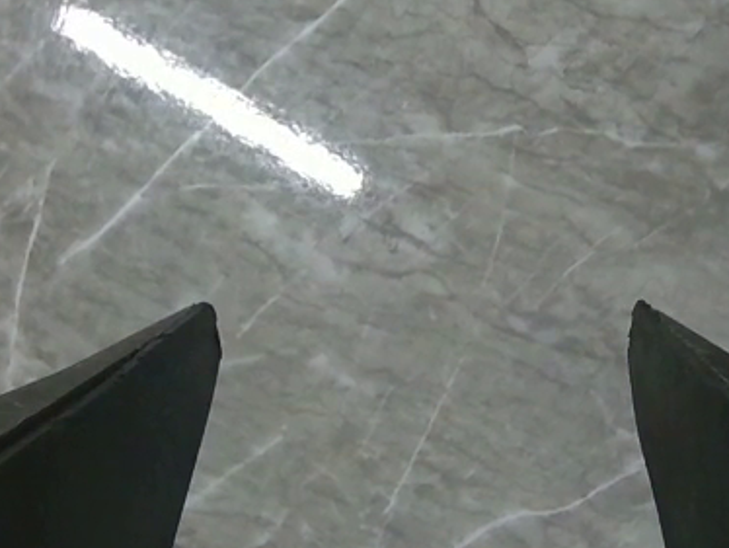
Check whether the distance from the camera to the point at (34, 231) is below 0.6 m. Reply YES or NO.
YES

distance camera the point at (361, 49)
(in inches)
The depth is 12.1 in.

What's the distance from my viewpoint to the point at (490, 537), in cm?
The camera is 35.1 cm from the point at (490, 537).

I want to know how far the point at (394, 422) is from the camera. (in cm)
34.9 cm.

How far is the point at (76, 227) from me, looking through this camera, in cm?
Estimated at 36.9 cm.

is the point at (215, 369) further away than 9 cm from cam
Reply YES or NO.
YES

